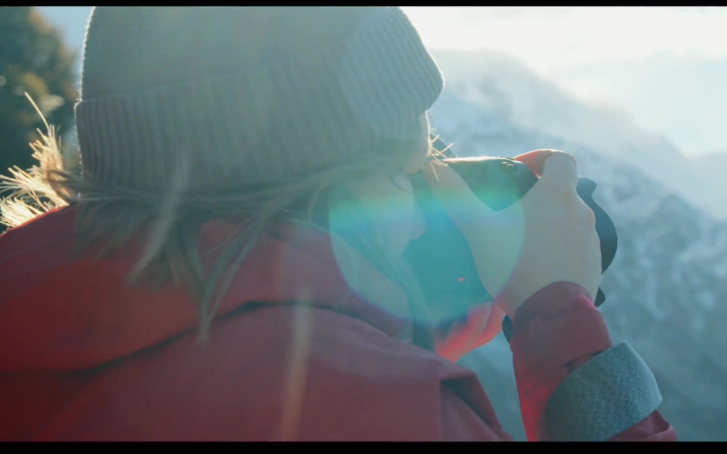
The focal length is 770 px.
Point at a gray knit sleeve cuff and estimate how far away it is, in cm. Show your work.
Location: (603, 397)
Edge pixels: (544, 431), (649, 370)
Span in the image = sqrt((649 - 544)^2 + (431 - 370)^2) = 121 px
Physical span ≈ 7.6 cm
Depth = focal length * physical span / span in the image = 770 * 7.6 / 121 = 48.4 cm
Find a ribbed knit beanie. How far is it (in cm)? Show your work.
Location: (244, 91)
Edge pixels: (75, 108), (439, 73)
Span in the image = sqrt((439 - 75)^2 + (108 - 73)^2) = 366 px
Physical span ≈ 23.7 cm
Depth = focal length * physical span / span in the image = 770 * 23.7 / 366 = 49.9 cm
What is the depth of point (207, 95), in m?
0.489
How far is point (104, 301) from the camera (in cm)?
43.1
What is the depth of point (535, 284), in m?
0.534
